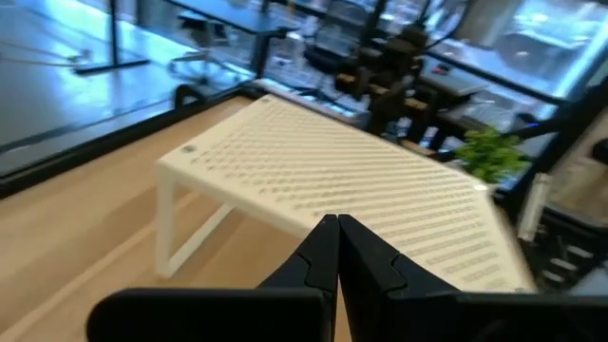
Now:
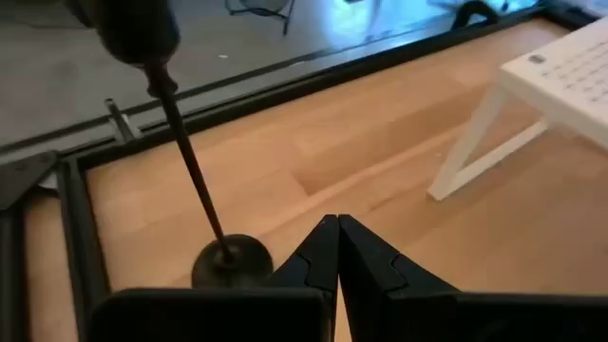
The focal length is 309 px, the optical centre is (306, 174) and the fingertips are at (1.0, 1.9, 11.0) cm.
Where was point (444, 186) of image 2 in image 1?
[166, 268]
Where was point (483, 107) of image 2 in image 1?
[161, 197]
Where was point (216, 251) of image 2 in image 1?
out of view
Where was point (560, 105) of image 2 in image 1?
[204, 186]
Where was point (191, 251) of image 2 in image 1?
out of view
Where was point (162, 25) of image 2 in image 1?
out of view
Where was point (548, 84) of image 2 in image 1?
[196, 169]
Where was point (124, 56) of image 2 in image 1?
out of view
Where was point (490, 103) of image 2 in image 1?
[164, 192]
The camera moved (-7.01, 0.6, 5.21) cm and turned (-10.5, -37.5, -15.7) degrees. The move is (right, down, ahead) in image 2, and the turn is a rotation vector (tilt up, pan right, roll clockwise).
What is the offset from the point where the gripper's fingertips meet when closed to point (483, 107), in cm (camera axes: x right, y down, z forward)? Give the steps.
Same point in image 1: (161, 197)
Lens distortion: small
Corrected for the turn = (161, 197) rotated by (10.5, 37.5, 15.7) degrees = (379, 129)
Shift in x = 379 - 483 = -104 px
Pixels from centre = 379 - 306 = 73 px
Depth = (focal length * move right - pixels from centre * move ahead) / shift = (309 * (-7.01) - 73 * 5.21) / (-104) = (-2166.09 - 380.33) / (-104) = -2546.42 / (-104) = 24.5 cm
Right of the camera = (x - centre x) * depth / focal length = (483 - 306) * 24.5 / 309 = 14.0 cm
Down from the camera = (y - centre y) * depth / focal length = (107 - 174) * 24.5 / 309 = -5.3 cm
Offset = (right, down, depth) - fingertips = (14.0, -5.3, 24.5) - (1.0, 1.9, 11.0) = (13.0, -7.2, 13.5) cm
Is that point where the fingertips would close? no
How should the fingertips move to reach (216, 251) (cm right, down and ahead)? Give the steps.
Same point in image 1: out of view, so can't triangulate
Depth ~ 27.1 cm
Right of the camera = (x - centre x) * depth / focal length = (216 - 306) * 27.1 / 309 = -7.9 cm
Down from the camera = (y - centre y) * depth / focal length = (251 - 174) * 27.1 / 309 = 6.8 cm
Offset = (right, down, depth) - fingertips = (-7.9, 6.8, 27.1) - (1.0, 1.9, 11.0) = (-8.9, 4.9, 16.1) cm
Is that point where the fingertips would close? no
